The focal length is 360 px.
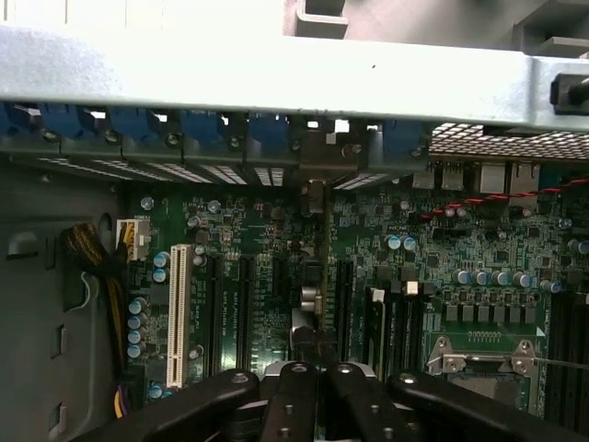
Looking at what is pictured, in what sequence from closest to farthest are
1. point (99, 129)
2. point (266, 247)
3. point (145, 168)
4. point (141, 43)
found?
point (141, 43) → point (99, 129) → point (145, 168) → point (266, 247)

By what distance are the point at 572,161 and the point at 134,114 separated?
23.3 cm

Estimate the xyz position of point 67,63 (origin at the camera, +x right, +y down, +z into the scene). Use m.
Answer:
(-0.050, -0.036, 0.079)

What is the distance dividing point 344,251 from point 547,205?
140 millimetres

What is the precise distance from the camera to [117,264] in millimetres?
177

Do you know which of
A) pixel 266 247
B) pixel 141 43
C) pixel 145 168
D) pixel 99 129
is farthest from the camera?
pixel 266 247

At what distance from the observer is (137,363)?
9.11 inches

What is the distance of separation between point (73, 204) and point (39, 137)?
0.07 meters

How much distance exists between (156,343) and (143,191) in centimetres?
9.8

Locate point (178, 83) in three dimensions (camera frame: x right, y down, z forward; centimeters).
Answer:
(-2.6, -3.2, 8.0)

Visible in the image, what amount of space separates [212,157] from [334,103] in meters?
0.06

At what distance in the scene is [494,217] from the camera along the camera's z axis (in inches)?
9.42

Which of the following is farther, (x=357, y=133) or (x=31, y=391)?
(x=31, y=391)

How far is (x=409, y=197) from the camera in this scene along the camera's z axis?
9.29 inches

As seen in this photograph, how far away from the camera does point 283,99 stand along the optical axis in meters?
0.08

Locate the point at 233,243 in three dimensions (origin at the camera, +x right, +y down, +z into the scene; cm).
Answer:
(-3.9, 1.2, 23.4)

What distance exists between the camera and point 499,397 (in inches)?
9.44

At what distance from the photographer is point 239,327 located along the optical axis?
0.767 feet

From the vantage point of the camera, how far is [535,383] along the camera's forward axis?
0.793 ft

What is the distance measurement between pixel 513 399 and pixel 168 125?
0.27 meters

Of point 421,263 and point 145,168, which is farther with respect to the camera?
point 421,263

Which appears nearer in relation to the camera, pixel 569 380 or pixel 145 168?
pixel 145 168

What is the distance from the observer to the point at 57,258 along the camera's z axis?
0.17 m
